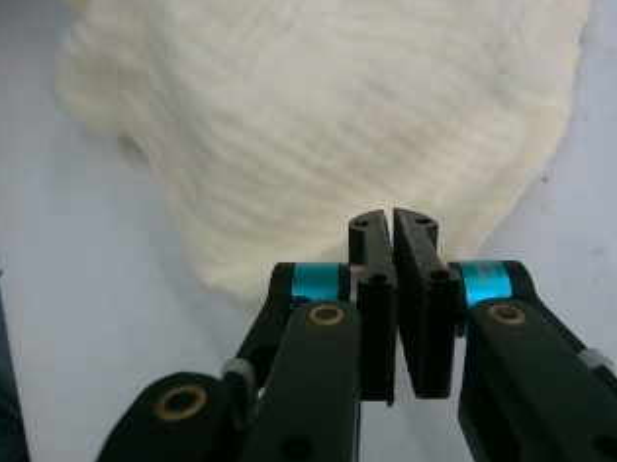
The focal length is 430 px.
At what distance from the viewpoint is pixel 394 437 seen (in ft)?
0.398

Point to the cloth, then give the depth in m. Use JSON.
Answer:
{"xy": [341, 134], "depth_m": 0.151}

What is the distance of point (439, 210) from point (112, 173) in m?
0.141

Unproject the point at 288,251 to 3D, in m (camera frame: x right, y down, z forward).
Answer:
(-0.007, 0.007, 0.155)

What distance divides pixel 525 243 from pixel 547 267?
10mm

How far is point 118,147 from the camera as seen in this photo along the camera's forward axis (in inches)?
7.87

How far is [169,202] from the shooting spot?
17.3 cm

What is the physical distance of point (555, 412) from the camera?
0.156 feet

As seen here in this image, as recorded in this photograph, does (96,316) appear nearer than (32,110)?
Yes

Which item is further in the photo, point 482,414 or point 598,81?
point 598,81

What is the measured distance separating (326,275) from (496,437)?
0.135 ft

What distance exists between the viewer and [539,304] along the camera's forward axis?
7.5 cm

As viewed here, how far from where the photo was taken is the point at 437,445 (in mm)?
118

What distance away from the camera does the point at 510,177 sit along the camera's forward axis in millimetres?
146

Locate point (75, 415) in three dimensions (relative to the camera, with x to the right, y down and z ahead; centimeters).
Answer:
(-7.6, 6.1, 14.6)

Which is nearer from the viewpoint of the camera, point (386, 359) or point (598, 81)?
point (386, 359)

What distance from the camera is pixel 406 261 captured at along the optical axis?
90mm
